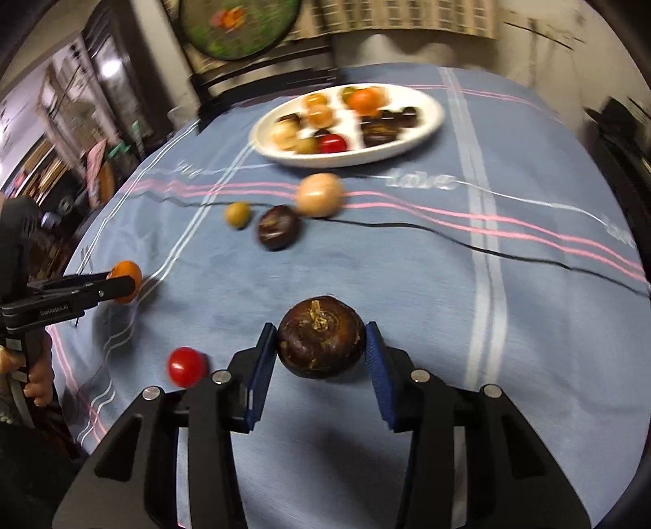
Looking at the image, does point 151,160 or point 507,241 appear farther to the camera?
point 151,160

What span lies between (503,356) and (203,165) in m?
0.452

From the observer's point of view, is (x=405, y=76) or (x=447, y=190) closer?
(x=447, y=190)

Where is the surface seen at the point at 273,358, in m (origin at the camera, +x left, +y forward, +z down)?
(0.022, 0.105, 0.041)

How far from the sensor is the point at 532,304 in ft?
0.410

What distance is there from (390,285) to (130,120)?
2.001 meters

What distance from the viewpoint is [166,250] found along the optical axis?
0.860 feet

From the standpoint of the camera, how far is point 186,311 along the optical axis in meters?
0.201

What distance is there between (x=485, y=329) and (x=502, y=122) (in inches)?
11.89

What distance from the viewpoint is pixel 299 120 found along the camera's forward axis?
31.9 cm

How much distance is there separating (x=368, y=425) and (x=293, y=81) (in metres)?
0.578

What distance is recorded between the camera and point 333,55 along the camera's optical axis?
352 mm

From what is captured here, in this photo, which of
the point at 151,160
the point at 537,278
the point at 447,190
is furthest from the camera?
the point at 151,160

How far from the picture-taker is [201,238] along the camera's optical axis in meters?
0.255

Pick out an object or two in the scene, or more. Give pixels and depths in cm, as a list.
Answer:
- red tomato (187, 366): 14.7 cm
- dark brown fruit (322, 337): 10.5 cm

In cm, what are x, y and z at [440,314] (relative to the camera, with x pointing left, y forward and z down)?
(-7.6, 14.6, 3.1)

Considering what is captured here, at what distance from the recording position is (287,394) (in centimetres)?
14.2

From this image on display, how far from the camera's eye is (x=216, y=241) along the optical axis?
0.245 metres
